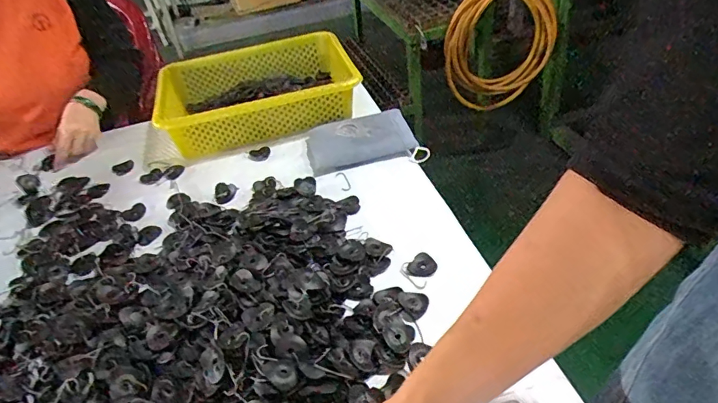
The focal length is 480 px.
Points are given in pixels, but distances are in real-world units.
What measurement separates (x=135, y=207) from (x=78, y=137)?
0.754 feet

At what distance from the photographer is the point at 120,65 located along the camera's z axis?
3.575 ft

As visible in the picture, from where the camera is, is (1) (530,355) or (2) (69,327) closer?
(1) (530,355)

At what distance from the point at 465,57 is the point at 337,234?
1.100 meters

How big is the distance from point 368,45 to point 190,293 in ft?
5.471

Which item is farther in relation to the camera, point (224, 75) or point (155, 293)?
point (224, 75)

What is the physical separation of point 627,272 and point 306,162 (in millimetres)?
570

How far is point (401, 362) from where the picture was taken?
1.649 ft

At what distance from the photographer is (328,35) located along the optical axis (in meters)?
1.030

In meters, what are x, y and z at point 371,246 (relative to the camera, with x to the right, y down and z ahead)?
(0.016, 0.059, 0.633)

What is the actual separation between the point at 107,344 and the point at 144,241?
0.194 m

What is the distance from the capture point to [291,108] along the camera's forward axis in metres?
0.837

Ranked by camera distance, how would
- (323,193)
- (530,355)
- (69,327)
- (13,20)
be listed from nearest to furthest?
(530,355) → (69,327) → (323,193) → (13,20)

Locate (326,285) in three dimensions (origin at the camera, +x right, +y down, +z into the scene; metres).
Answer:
(-0.039, 0.100, 0.576)

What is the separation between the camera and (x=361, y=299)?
57.4 cm

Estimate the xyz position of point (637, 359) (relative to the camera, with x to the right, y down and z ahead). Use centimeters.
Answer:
(26.3, 14.9, 45.9)

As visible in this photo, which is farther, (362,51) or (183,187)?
(362,51)

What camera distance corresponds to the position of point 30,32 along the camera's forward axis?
87.4cm

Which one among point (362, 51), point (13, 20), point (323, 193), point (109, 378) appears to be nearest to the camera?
point (109, 378)

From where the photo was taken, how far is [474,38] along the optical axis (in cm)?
154.2

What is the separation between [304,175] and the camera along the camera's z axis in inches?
30.13

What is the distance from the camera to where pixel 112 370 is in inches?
19.80

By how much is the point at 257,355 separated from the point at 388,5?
6.273 feet
